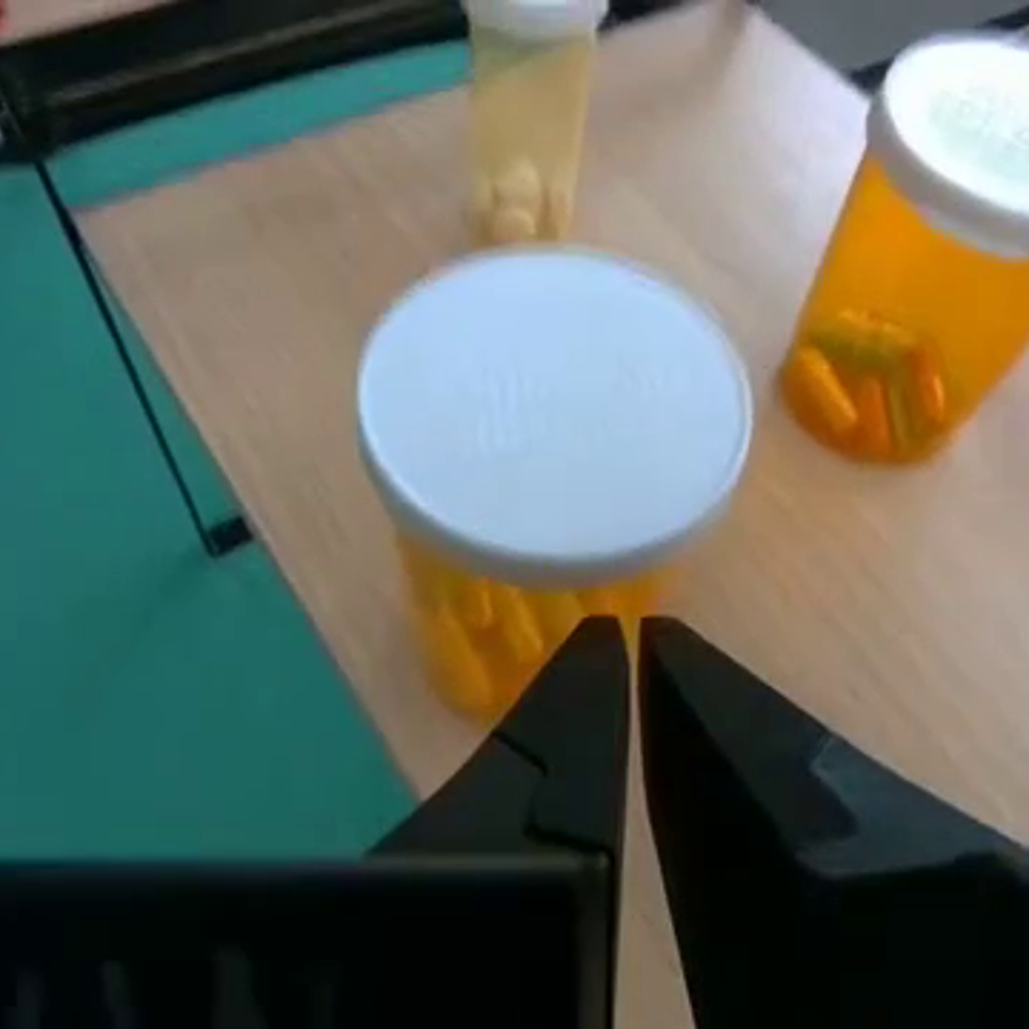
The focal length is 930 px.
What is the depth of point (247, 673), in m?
0.30
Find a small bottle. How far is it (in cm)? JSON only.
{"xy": [1013, 181], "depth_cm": 13.2}
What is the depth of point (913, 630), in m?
0.17
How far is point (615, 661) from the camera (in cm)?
9.3
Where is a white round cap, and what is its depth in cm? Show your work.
Position in the image: (550, 384)
Endpoints: (361, 418), (750, 418)
Apparent span = 750 - 361 = 389 px
Physical span ≈ 4.4 cm
Depth = focal length * physical span / apparent span = 930 * 4.4 / 389 = 10.5 cm
